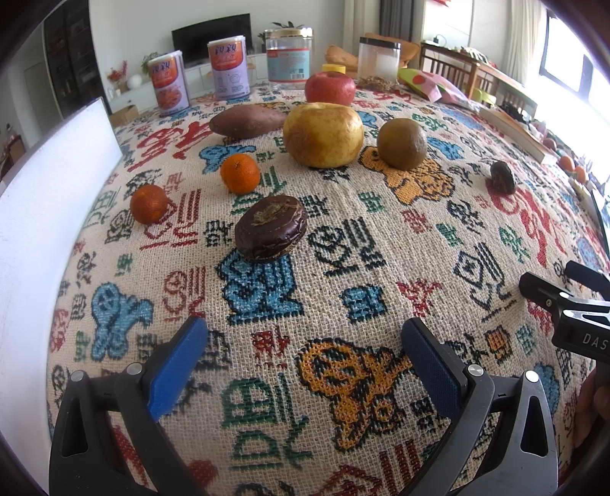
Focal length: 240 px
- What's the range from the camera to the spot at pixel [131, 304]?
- approximately 11.6 cm
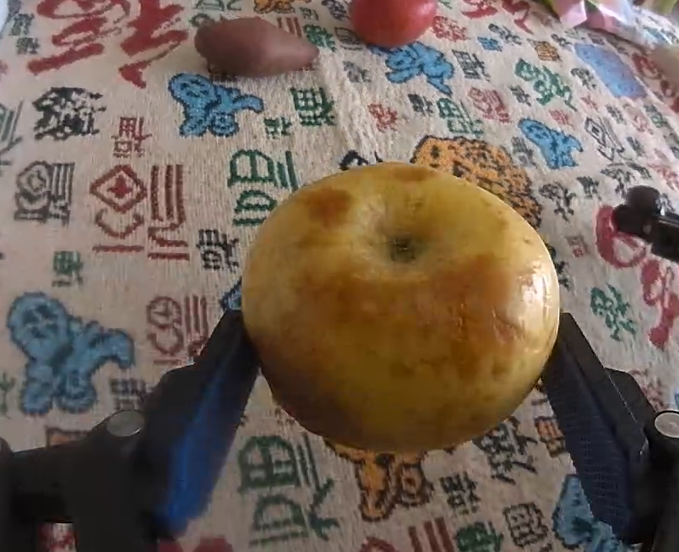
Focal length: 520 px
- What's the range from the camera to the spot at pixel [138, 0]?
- approximately 33.6 cm
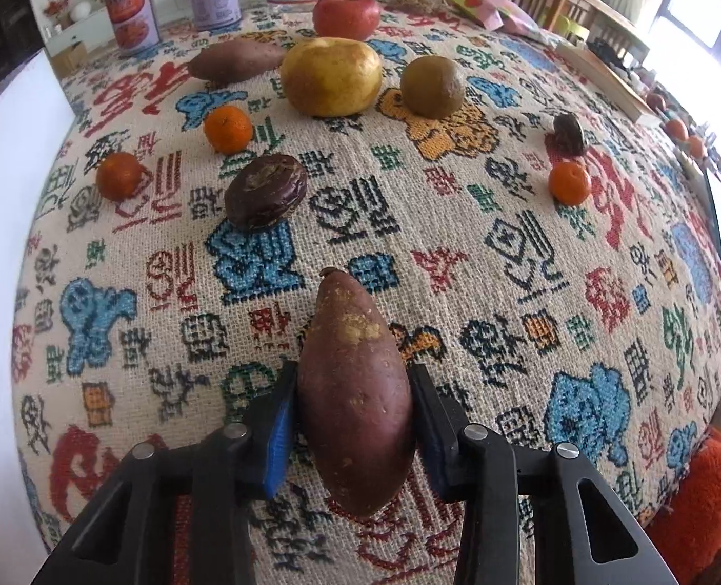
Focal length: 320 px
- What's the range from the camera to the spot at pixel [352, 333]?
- approximately 10.4 cm
